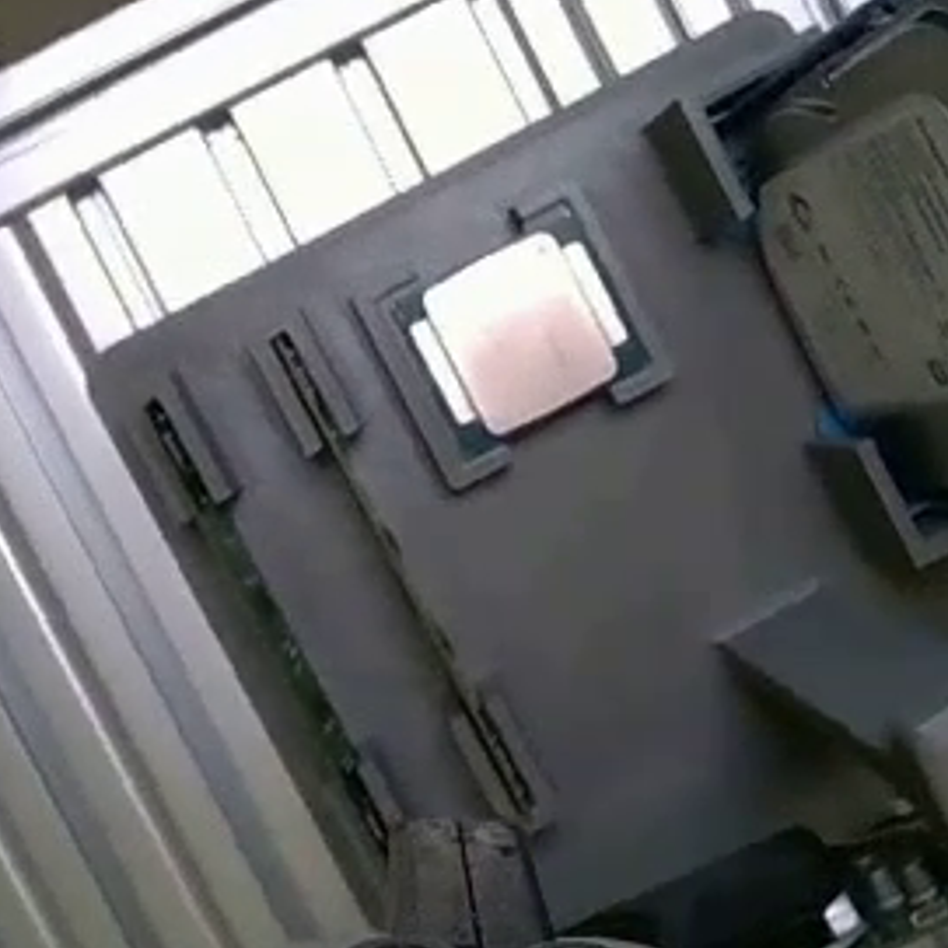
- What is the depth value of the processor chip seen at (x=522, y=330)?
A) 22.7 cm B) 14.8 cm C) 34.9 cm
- C
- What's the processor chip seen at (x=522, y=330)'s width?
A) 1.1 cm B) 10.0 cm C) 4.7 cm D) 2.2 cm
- C
